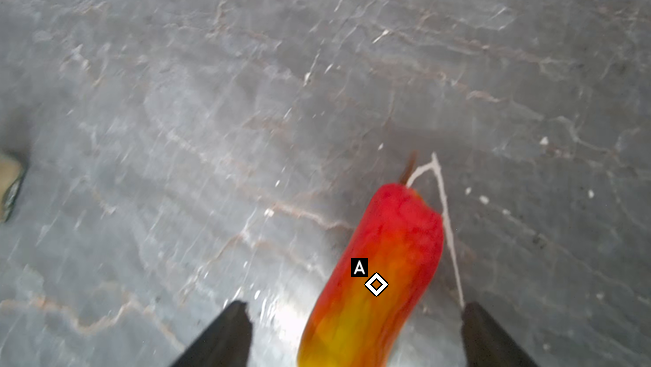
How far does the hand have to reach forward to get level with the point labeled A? around 0.7 cm
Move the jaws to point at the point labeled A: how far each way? 0.6 cm to the right, 0.4 cm up
